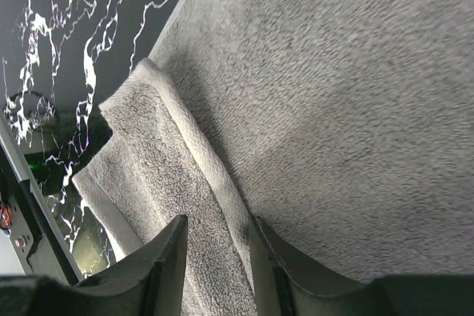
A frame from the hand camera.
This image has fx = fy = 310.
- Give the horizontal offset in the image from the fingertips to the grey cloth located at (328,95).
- It comes to 0.042 meters right.
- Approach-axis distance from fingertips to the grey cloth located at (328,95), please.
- Around 0.019 meters forward.
